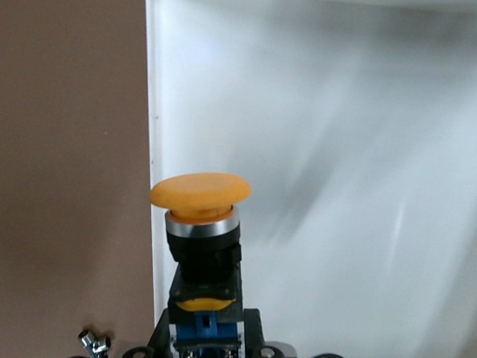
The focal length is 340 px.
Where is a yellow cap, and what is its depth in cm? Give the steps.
Position in the image: (195, 197)
Edges: (151, 202), (249, 192)
Span in the image = sqrt((249 - 151)^2 + (202 - 192)^2) = 99 px
Physical span: about 4.0 cm
Distance from the camera = focal length * physical span / span in the image = 340 * 4.0 / 99 = 13.7 cm
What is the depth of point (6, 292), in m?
0.440
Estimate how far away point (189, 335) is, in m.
0.137
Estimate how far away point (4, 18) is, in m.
0.323
